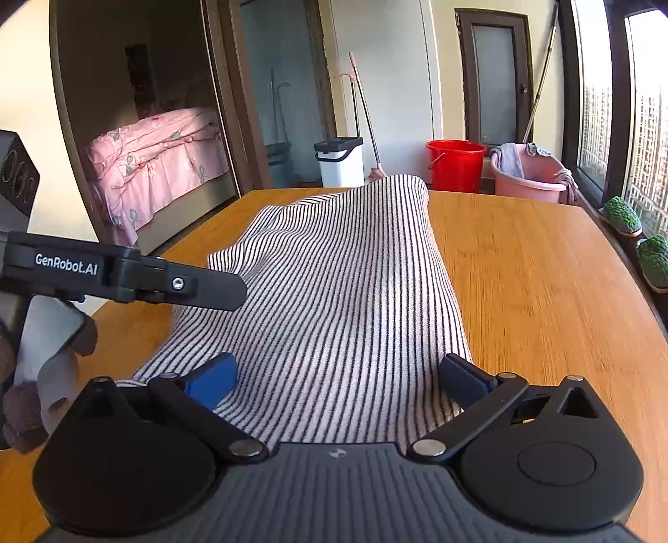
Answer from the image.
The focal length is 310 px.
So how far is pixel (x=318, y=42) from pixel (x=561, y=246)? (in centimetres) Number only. 196.5
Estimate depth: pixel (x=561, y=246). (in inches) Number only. 10.3
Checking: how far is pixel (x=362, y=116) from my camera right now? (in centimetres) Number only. 171.5
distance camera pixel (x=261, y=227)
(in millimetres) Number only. 243
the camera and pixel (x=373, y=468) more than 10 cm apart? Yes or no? no
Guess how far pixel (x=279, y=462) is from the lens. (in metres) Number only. 0.053
